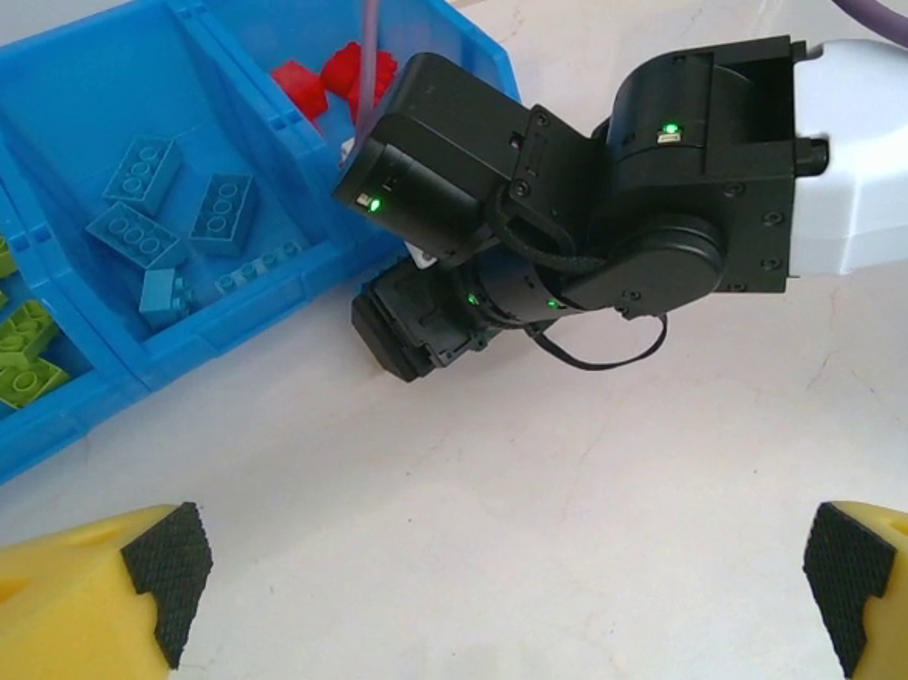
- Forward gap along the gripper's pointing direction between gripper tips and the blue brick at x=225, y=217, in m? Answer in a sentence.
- In the pointing direction, the distance still to close between the jaws and the blue brick at x=225, y=217 is 0.359 m.
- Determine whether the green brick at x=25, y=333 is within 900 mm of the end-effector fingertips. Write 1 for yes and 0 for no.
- 1
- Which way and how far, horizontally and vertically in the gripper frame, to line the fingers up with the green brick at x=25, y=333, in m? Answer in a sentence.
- To center the green brick at x=25, y=333 on the tool axis, the gripper moves 0.299 m to the left and 0.107 m down.
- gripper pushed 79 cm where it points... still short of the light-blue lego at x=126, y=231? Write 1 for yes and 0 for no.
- 0
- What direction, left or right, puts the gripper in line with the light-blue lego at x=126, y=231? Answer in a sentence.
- Relative to the gripper, the light-blue lego at x=126, y=231 is on the left.
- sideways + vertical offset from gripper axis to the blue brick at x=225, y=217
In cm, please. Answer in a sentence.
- In gripper coordinates, pointing the fingers straight at the blue brick at x=225, y=217 calls for a shift of 20.1 cm to the left and 6.0 cm down.
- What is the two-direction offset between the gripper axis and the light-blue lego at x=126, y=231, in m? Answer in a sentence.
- The alignment correction needed for the light-blue lego at x=126, y=231 in the gripper's own frame is 0.266 m to the left and 0.065 m down.
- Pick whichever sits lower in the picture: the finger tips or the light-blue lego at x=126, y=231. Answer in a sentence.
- In the picture, the finger tips appear lower than the light-blue lego at x=126, y=231.
